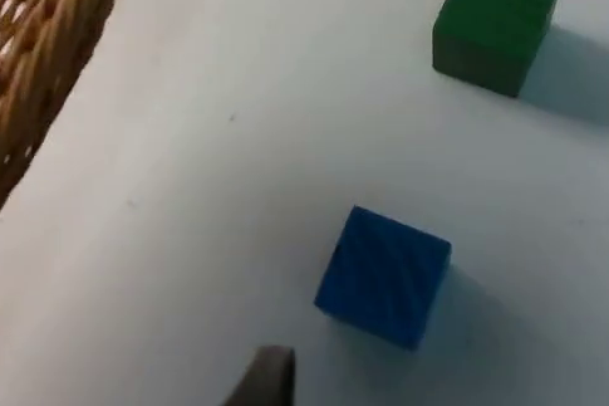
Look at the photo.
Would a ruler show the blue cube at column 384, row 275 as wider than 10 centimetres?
no
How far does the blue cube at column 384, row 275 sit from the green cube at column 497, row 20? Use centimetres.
around 14.4 centimetres
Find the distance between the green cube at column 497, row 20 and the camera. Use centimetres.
around 38.9 centimetres
